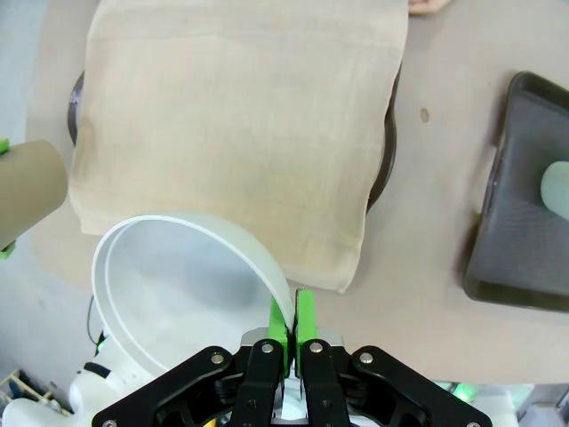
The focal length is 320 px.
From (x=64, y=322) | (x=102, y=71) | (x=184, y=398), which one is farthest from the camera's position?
(x=64, y=322)

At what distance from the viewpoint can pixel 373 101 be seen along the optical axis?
12.63 inches

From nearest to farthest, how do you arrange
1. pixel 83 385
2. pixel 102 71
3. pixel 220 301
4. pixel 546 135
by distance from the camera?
pixel 220 301, pixel 546 135, pixel 102 71, pixel 83 385

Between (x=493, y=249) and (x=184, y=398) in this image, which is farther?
(x=493, y=249)

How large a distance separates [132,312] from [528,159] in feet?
1.423

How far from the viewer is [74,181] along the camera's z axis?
15.57 inches

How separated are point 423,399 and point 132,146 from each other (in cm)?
42.1

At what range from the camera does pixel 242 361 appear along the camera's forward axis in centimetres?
10.4

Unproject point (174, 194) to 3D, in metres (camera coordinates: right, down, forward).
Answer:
(-0.141, -0.031, 0.394)

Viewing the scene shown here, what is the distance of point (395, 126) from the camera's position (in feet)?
1.026

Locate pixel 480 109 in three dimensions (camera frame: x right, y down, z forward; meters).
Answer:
(0.227, -0.128, 0.318)

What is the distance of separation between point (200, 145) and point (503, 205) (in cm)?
37.9

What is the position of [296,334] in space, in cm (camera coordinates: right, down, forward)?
(0.4, 4.5, 12.2)

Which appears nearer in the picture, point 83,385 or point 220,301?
point 220,301

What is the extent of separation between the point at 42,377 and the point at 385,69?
324.4cm

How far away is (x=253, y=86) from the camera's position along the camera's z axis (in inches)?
13.61

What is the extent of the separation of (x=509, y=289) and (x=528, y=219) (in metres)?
0.098

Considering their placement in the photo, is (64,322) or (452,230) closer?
(452,230)

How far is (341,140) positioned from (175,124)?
0.200 meters

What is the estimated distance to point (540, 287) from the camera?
0.354 m

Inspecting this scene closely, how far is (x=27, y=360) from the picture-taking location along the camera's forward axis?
6.564ft

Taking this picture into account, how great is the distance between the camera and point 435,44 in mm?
307

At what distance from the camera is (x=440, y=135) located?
335 mm
